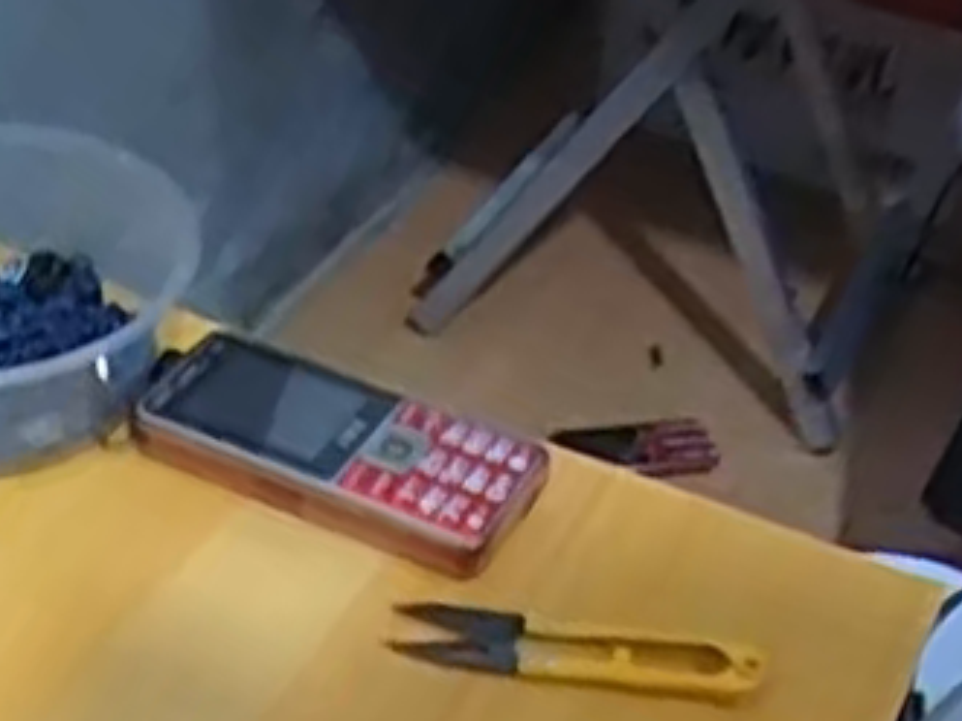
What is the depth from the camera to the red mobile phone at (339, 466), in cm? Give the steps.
Edges: (148, 382), (521, 518)
True span across the line of sight ≈ 12.8 cm
Span in the image = √((521 - 148)² + (518 - 382)²) = 397 px
Focal length ≈ 1710 px
Depth = focal length · true span / span in the image = 1710 · 12.8 / 397 = 55.1 cm
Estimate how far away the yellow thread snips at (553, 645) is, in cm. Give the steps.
Edges: (390, 638), (757, 689)
True span across the line of sight ≈ 10.8 cm
Span in the image = √((757 - 390)² + (689 - 638)²) = 371 px
Depth = focal length · true span / span in the image = 1710 · 10.8 / 371 = 49.8 cm
